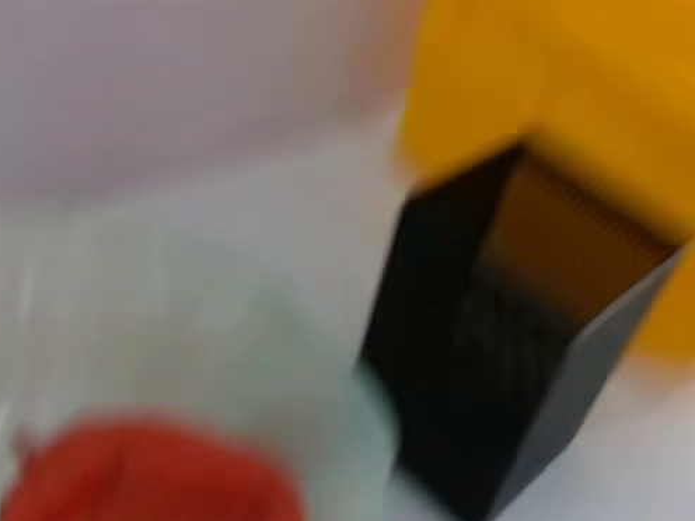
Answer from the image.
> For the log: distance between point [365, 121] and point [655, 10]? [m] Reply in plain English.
The distance from point [365, 121] to point [655, 10] is 0.170 m.
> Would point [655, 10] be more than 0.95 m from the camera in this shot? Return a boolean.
False
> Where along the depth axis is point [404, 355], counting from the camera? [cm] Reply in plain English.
The camera sees point [404, 355] at a depth of 29.7 cm.
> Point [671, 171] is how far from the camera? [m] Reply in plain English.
Point [671, 171] is at a depth of 0.345 m.
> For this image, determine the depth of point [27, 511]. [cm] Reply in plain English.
Along the camera's viewing axis, point [27, 511] is 23.5 cm out.
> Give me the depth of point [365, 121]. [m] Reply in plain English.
In camera coordinates, point [365, 121] has a depth of 0.508 m.
